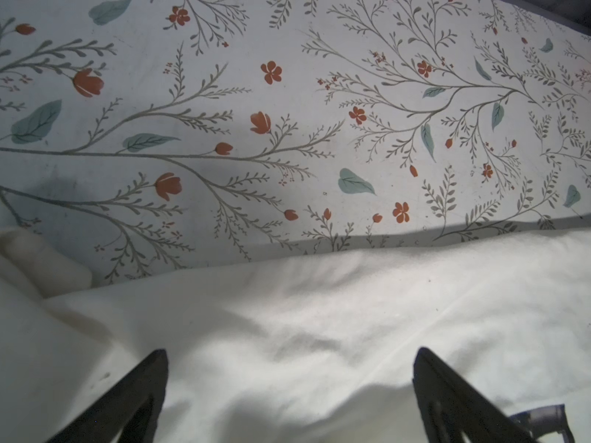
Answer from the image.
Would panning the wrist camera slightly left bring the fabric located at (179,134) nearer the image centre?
yes

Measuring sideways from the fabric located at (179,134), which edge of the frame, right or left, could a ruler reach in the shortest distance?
left

